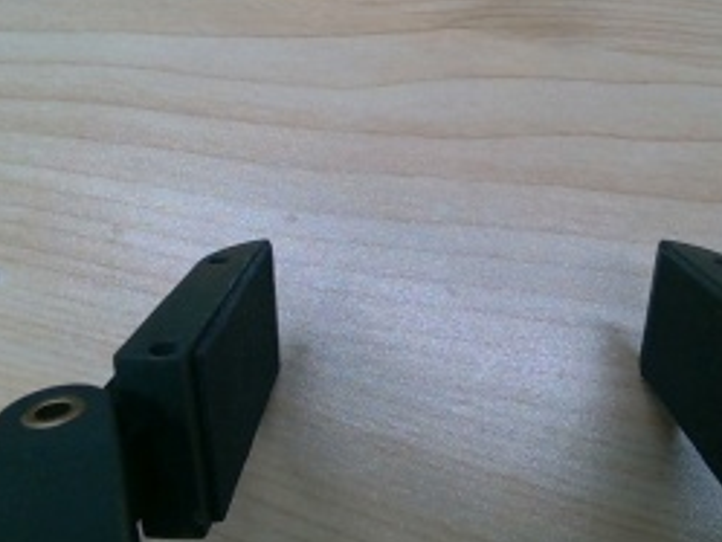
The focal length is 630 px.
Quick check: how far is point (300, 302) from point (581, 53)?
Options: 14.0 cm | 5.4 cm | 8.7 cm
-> 8.7 cm
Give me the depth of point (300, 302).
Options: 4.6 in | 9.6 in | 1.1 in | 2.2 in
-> 4.6 in
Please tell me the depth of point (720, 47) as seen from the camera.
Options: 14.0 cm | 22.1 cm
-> 14.0 cm
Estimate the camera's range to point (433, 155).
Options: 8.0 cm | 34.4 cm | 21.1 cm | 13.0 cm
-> 13.0 cm
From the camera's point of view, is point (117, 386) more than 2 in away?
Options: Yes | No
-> Yes
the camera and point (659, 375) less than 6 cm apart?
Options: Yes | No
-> No
